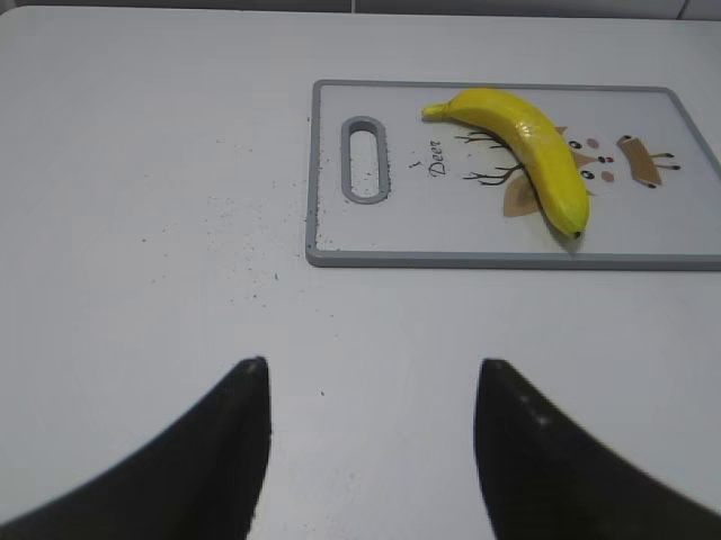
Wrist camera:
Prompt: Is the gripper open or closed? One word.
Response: Open

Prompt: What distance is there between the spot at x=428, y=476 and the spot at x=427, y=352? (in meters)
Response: Around 0.080 m.

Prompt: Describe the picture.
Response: A yellow banana lies on a white, grey-edged cutting board with a deer design, on a whitish table, with two dark gripper fingers in the foreground.

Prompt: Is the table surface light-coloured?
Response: Yes, it's whitish.

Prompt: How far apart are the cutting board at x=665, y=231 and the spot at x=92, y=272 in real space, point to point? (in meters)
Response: About 0.438 m apart.

